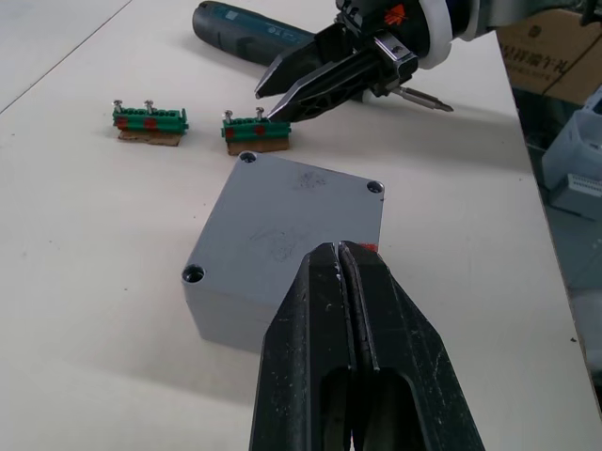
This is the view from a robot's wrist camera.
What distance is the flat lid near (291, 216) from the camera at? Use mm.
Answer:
It's roughly 159 millimeters from the lens.
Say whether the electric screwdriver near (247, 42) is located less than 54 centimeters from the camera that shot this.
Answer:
yes
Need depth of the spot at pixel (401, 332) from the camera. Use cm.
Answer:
I'd estimate 6 centimeters.
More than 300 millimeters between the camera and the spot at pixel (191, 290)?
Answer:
no
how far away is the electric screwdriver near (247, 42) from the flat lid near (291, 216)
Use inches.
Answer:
Somewhere around 8 inches.
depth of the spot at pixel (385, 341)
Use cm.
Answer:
The camera is 6 centimeters from the spot at pixel (385, 341).
